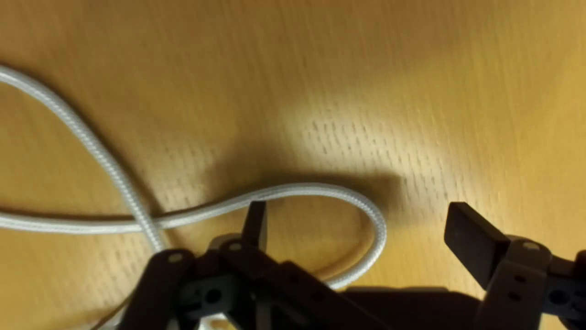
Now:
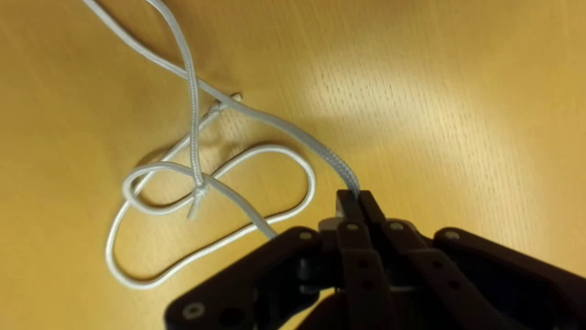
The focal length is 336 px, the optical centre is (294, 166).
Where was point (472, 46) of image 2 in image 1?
[540, 187]
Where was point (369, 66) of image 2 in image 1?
[396, 214]
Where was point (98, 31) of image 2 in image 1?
out of view
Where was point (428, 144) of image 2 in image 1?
hidden
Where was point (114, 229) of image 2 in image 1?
out of view
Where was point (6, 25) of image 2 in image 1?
out of view
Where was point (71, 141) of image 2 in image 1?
out of view
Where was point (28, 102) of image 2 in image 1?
out of view
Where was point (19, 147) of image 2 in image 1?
out of view
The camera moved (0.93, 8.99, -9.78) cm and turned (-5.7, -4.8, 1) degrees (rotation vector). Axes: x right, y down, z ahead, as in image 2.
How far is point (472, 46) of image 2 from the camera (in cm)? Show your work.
Match in image 1: (540, 187)
Lens distortion: small
With the camera's turn undone = (540, 187) rotated by (5.7, 4.8, -1) degrees = (586, 149)
Shift in x = 586 − 472 = 114 px
Pixels from centre = 586 − 294 = 292 px
Depth = (focal length × move right − pixels from centre × move ahead) ÷ shift = (336 × 0.93 − 292 × (-9.78)) ÷ 114 = (312.48 − (-2855.76)) ÷ 114 = 3168.24 ÷ 114 = 27.8 cm
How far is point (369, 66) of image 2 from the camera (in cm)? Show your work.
Match in image 1: (396, 214)
Lens distortion: small
With the camera's turn undone = (396, 214) rotated by (5.7, 4.8, -1) degrees = (427, 179)
Shift in y = 179 − 66 = 113 px
Pixels from centre = 179 − 166 = 13 px
Depth = (focal length × move down − pixels from centre × move ahead) ÷ shift = (336 × 8.99 − 13 × (-9.78)) ÷ 113 = (3020.64 − (-127.14)) ÷ 113 = 3147.78 ÷ 113 = 27.9 cm
